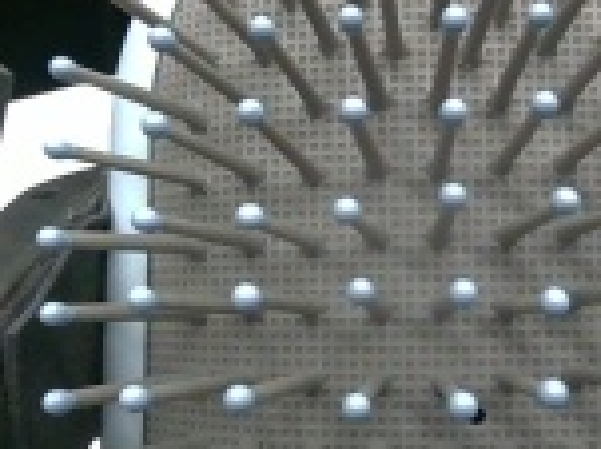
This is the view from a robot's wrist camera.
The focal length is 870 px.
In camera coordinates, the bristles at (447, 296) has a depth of 3 in.
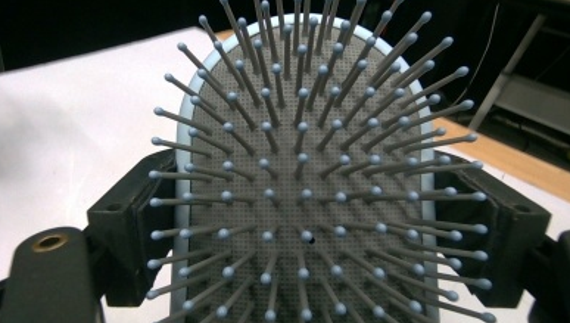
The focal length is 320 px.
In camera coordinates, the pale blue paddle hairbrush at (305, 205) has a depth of 3 in.
